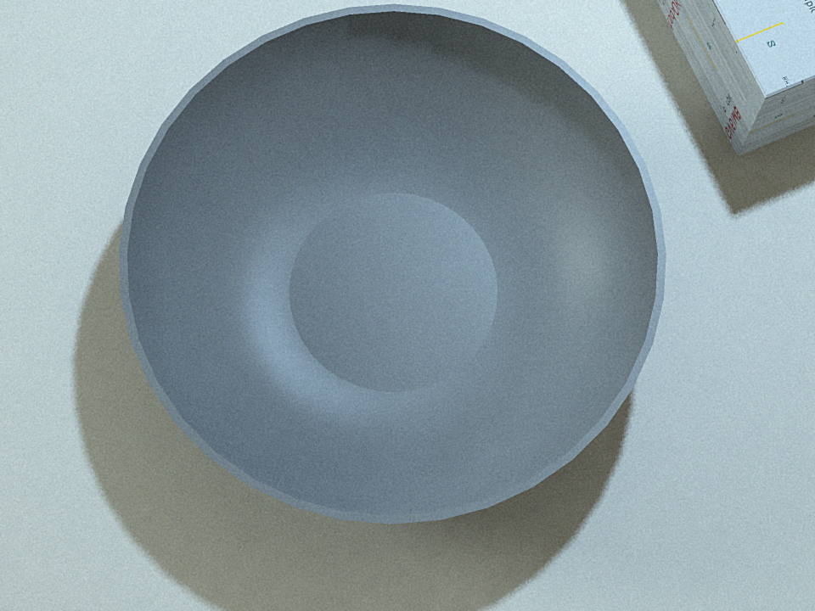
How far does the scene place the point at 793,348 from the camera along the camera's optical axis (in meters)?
0.70

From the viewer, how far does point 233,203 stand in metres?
0.70

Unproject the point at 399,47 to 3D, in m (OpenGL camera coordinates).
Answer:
(-0.003, 0.099, -0.700)

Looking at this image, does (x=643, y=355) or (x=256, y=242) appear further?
(x=256, y=242)

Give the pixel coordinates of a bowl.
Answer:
[392, 264]

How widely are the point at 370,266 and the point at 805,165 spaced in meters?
0.18

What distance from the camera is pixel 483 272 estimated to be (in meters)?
0.70

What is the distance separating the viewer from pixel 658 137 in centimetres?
72.5

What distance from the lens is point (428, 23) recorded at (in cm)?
69.0

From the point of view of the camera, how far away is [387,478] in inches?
26.22

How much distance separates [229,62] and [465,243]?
4.50 inches

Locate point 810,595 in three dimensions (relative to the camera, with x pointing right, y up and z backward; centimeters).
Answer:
(14.8, -10.7, -67.3)

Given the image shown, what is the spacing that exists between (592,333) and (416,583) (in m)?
0.11

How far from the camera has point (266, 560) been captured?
2.219 ft

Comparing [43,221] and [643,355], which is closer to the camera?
[643,355]

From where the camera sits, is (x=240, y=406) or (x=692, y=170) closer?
(x=240, y=406)

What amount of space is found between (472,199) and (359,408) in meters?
0.09

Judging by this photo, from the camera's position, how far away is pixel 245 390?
681 millimetres
